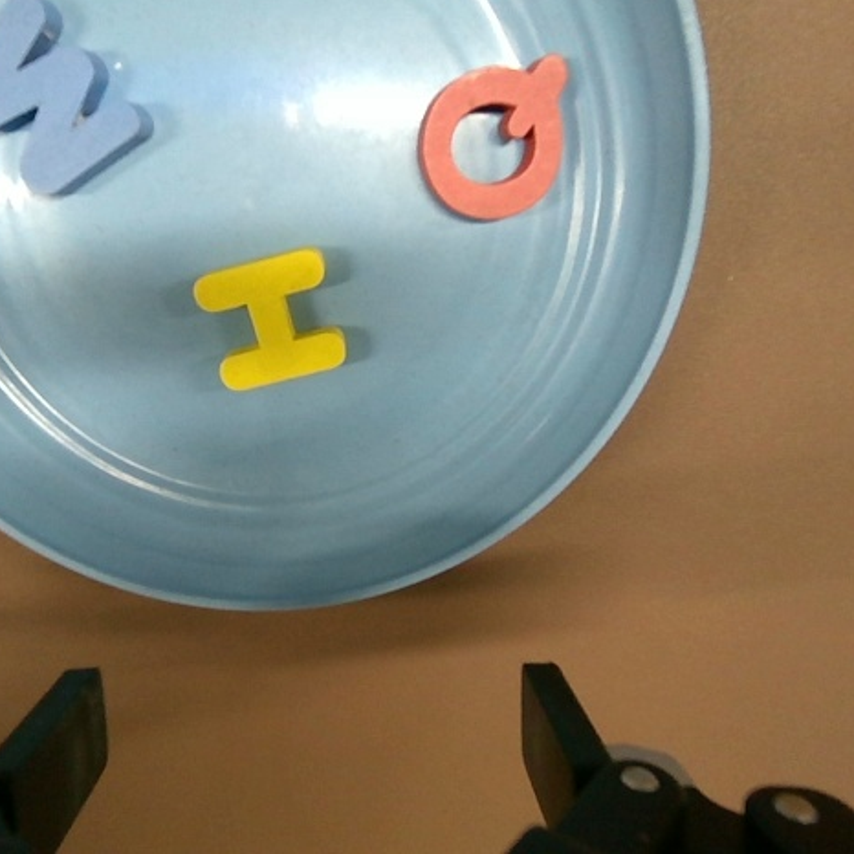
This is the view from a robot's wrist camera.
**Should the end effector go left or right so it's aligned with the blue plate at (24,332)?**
Left.

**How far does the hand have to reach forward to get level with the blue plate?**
2.4 centimeters.

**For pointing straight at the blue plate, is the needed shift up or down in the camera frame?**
Up.

